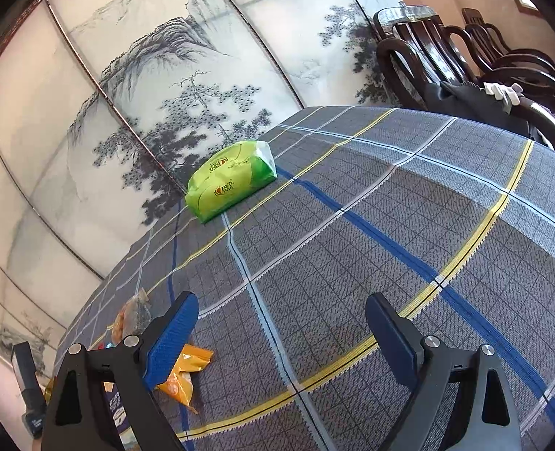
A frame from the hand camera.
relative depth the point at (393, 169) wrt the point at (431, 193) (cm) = 4
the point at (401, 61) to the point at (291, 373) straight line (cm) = 100
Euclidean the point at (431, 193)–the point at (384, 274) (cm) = 8
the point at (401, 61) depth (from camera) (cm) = 61
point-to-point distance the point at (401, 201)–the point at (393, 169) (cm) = 5
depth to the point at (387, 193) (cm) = 18
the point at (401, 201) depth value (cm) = 16
